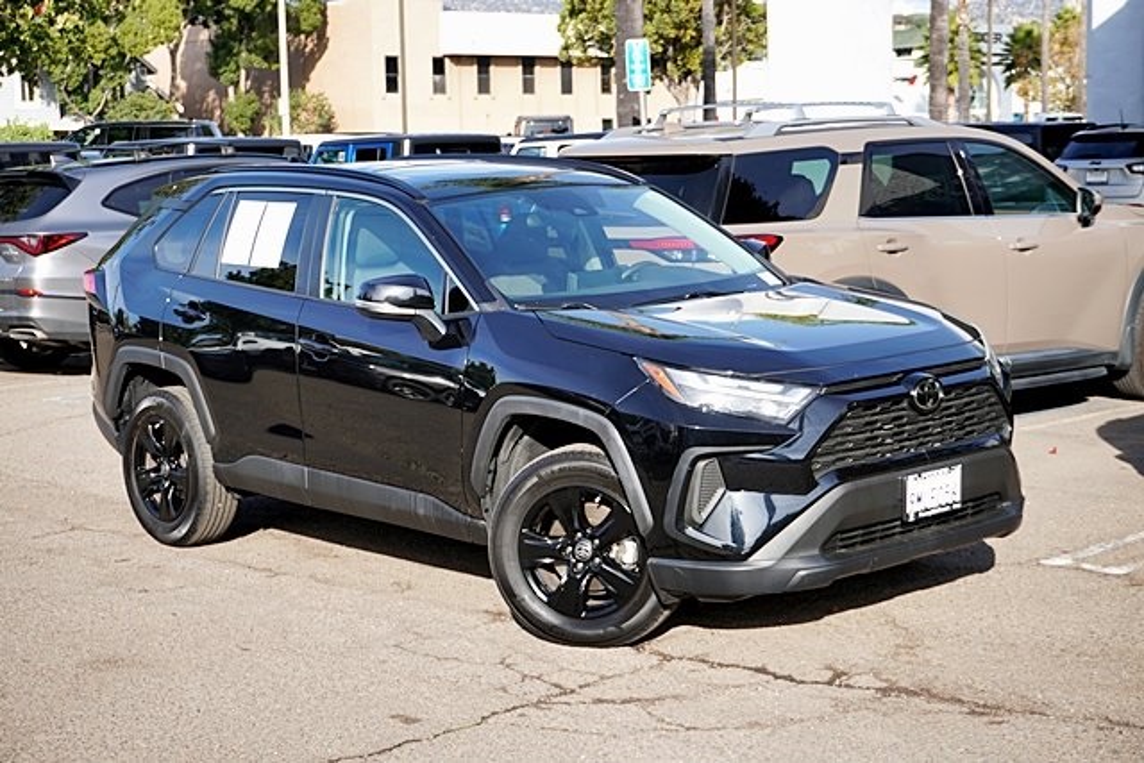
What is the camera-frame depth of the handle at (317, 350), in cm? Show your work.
Opposite edges: (299, 348), (336, 348)
Real size across the line of sight ≈ 15.1 cm
Size in pixels = 336 - 299 = 37 px
Focal length ≈ 1940 px
Distance from the camera = focal length · real size / size in pixels = 1940 · 15.1 / 37 = 791.7 cm
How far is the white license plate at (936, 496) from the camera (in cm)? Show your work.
Opposite edges: (905, 493), (962, 493)
Real size across the line of sight ≈ 19.9 cm
Size in pixels = 962 - 905 = 57 px
Distance from the camera = focal length · real size / size in pixels = 1940 · 19.9 / 57 = 677.3 cm
